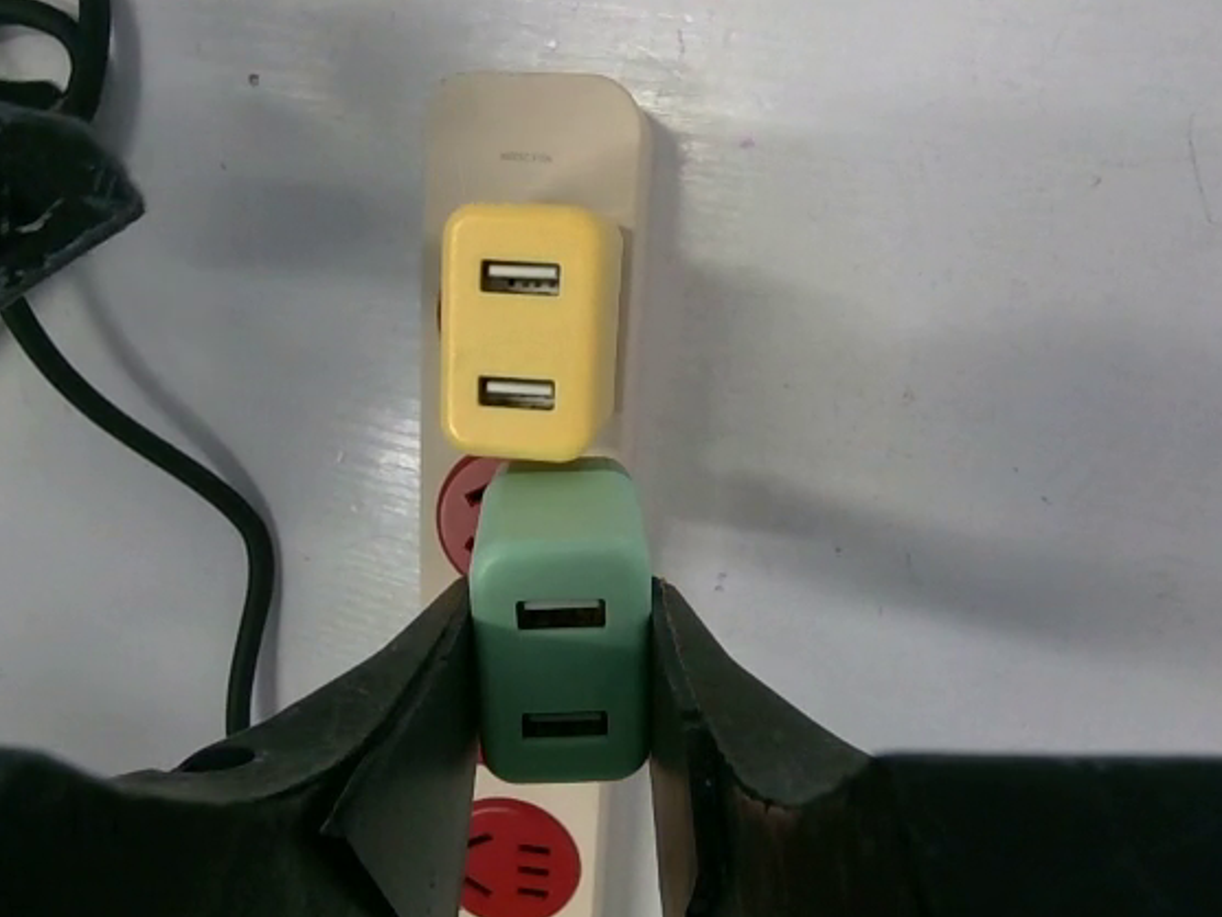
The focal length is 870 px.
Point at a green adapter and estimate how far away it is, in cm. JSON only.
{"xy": [562, 567], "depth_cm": 12.0}
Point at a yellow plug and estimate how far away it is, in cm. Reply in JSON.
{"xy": [532, 273], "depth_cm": 13.2}
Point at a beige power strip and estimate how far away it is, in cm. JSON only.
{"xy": [514, 139], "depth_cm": 17.1}
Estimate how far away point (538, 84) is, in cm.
16.8
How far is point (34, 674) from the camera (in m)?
0.277
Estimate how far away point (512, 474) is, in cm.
14.4
